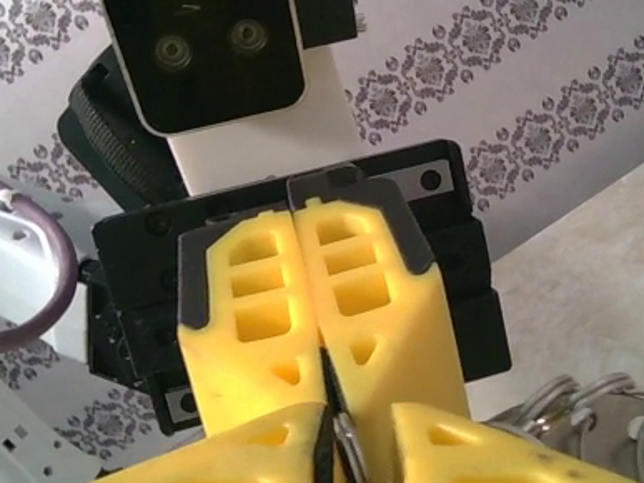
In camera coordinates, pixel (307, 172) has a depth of 7 inches.
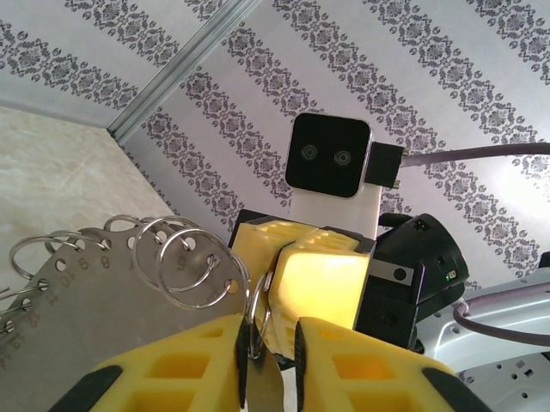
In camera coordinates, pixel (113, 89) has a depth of 27 inches.
